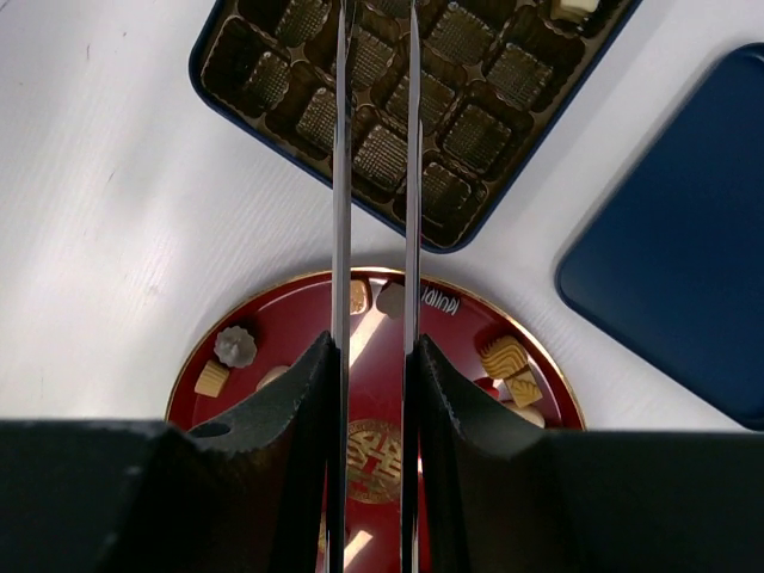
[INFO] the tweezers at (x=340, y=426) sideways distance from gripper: 0.3 inches to the left
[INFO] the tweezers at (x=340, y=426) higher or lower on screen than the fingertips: lower
